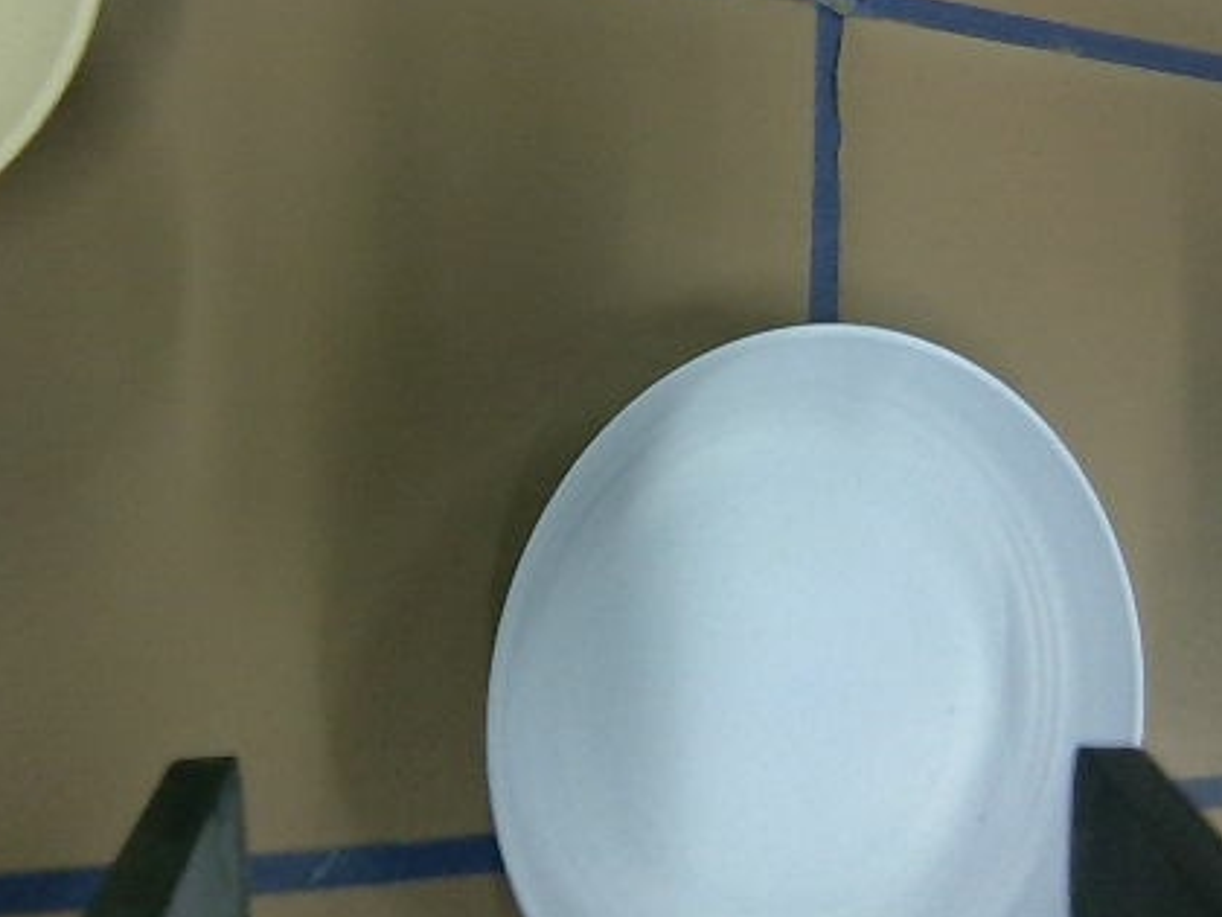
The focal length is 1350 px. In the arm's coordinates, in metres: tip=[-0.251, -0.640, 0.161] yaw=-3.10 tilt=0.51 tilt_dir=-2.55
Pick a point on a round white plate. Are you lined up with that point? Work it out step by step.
Round white plate: at (816, 638)
Going straight down, the gripper lands at: (278, 640)
Gap right in the picture ≈ 0.149 m
Gap up in the picture ≈ -0.008 m
Picture right, in the arm's axes = (cos(yaw), sin(yaw)) = (cos(-3.10), sin(-3.10)) = (-0.999, -0.042)
Picture up, in the arm's axes = (-sin(yaw), cos(yaw)) = (0.042, -0.999)
Move = gap right × picture right + gap up × picture up = 0.149 × (-0.999, -0.042) + (-0.008) × (0.042, -0.999) = (-0.149, 0.002) m
Goal = tip + move = (-0.251, -0.640) + (-0.149, 0.002) = (-0.400, -0.638) m
Length of the move = √((-0.149)² + 0.002²) = 0.149 m
Lined up (within 0.02 m)? 0.149 ≥ 0.02, so no
